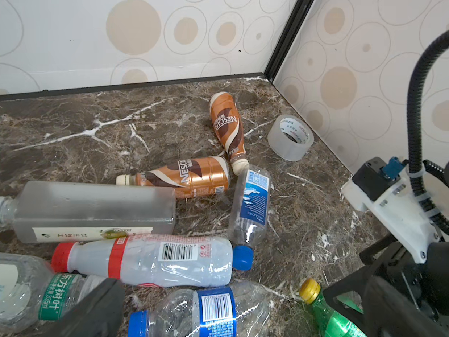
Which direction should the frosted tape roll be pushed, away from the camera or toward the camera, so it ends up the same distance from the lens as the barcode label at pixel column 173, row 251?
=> toward the camera
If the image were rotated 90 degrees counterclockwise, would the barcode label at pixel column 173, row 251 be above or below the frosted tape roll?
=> below
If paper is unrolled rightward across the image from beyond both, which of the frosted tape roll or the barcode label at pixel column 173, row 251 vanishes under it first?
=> the barcode label
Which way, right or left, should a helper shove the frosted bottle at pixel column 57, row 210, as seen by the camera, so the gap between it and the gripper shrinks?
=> right
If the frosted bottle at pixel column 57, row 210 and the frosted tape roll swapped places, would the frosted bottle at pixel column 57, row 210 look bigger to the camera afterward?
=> no
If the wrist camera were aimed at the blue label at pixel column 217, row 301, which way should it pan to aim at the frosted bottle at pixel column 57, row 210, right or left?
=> left
